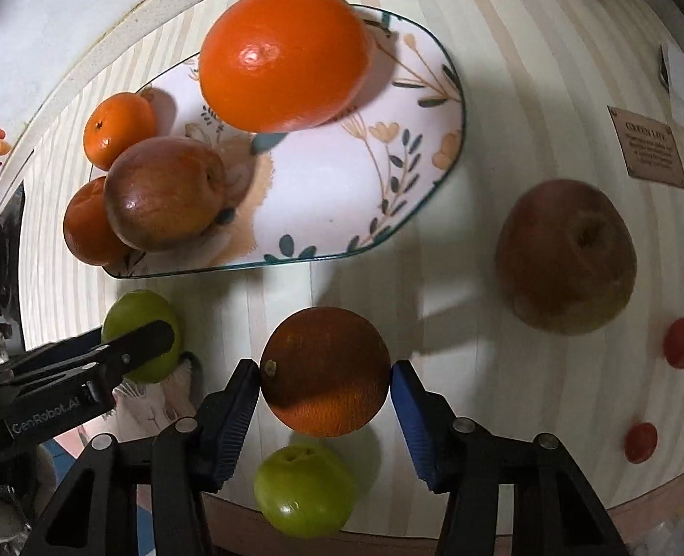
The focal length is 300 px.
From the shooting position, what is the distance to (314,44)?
0.09 metres

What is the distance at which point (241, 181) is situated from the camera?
0.528 ft

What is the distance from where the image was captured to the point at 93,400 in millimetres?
79

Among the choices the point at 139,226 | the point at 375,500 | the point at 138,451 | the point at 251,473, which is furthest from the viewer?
the point at 251,473

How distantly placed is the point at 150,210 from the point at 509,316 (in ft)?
0.59

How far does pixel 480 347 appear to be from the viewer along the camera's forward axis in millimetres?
136

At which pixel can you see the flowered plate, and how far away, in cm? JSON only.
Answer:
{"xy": [326, 177], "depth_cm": 14.7}

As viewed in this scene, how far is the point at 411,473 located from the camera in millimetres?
143

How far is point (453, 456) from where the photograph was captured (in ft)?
0.20

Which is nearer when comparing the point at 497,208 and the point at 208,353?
the point at 497,208

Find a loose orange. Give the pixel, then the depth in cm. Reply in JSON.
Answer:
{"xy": [324, 363], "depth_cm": 9.6}

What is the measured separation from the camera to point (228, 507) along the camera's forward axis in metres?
0.18

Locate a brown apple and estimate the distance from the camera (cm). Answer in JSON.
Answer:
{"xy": [566, 255], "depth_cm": 8.1}

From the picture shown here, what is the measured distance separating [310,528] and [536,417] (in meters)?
0.13

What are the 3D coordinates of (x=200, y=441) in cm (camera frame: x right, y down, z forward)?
(-3.5, 4.1, 6.2)

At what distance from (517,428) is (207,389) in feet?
0.63

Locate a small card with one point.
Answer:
(649,147)

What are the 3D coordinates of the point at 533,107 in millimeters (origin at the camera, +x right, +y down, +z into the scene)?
(109, -97, 125)

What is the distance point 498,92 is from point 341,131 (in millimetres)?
94

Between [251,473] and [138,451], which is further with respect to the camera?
[251,473]

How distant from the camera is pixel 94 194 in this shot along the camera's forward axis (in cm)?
13.9
